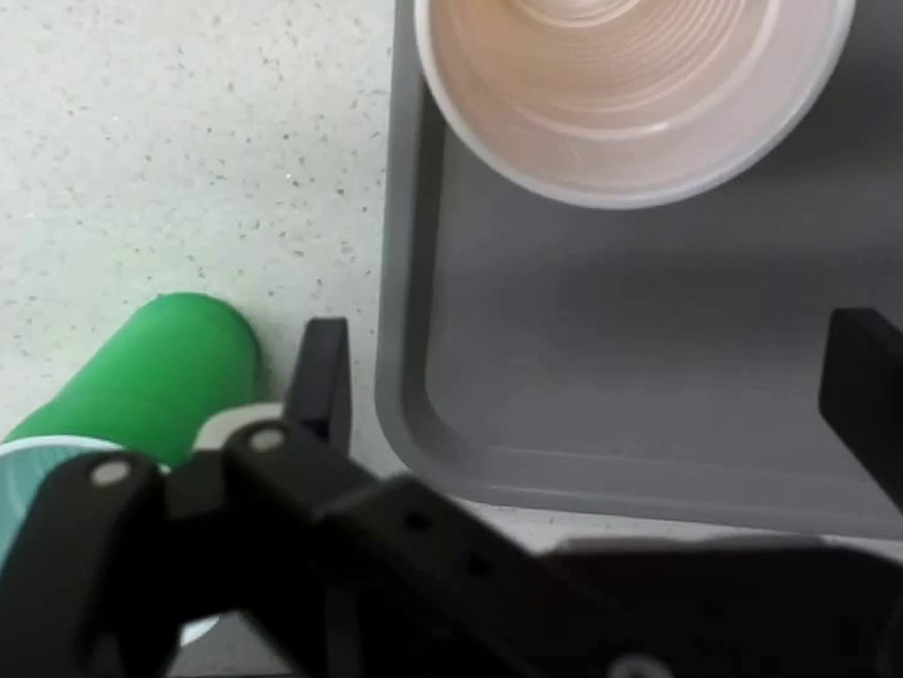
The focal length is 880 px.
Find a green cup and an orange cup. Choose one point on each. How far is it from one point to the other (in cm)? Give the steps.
Green cup: at (133, 385), depth ≈ 29.4 cm
Orange cup: at (637, 18), depth ≈ 28.8 cm
Offset in the image plane ≈ 20.5 cm
Depth offset = 29.4 − 28.8 = 0.6 cm
Total distance = √(offset in the image plane² + depth offset²) = √(20.5² + 0.6²) = 20.5 cm
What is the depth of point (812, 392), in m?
0.374
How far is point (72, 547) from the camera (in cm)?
9.3
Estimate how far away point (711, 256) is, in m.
0.347
